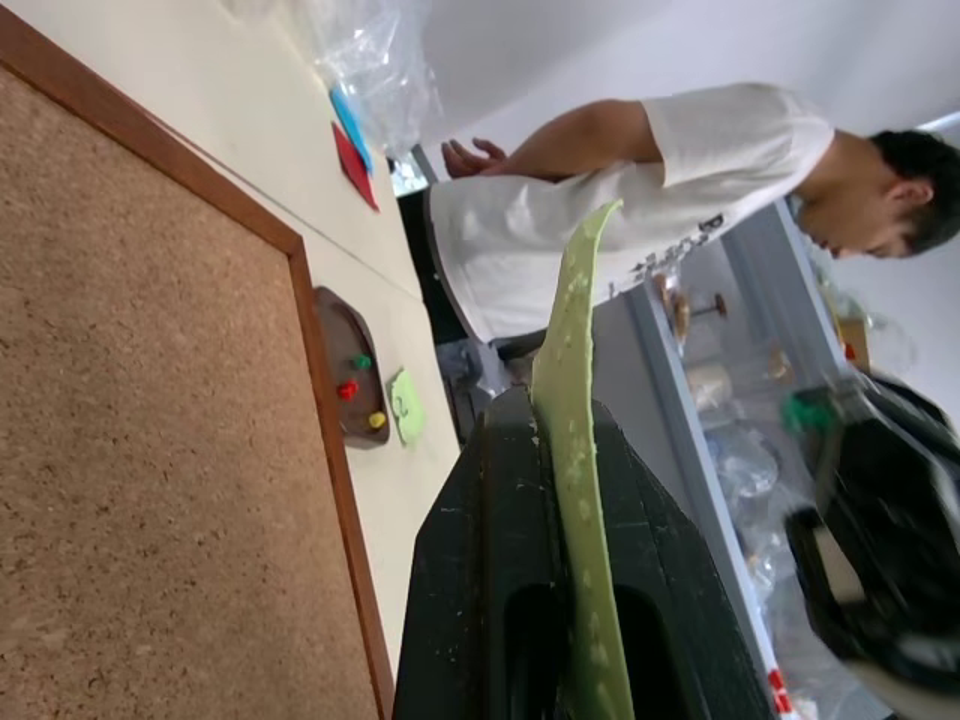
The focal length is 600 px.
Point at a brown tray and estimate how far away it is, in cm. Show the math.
Position in the image: (342, 336)
Endpoints: (338, 296), (370, 446)
Size in pixels = √((370 − 338)² + (446 − 296)²) = 153 px
Actual size ≈ 9.2 cm
Depth = focal length × actual size / size in pixels = 600 × 9.2 / 153 = 36.1 cm
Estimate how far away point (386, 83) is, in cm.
49.6
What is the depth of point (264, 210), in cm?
28.2
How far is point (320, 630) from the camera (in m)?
0.23
